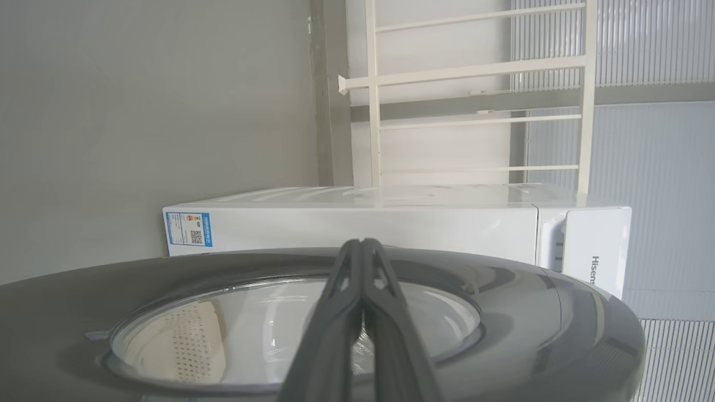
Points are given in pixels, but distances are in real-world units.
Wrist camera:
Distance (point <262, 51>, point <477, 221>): 78.2cm
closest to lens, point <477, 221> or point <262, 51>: Point <477, 221>
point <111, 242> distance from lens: 53.0cm
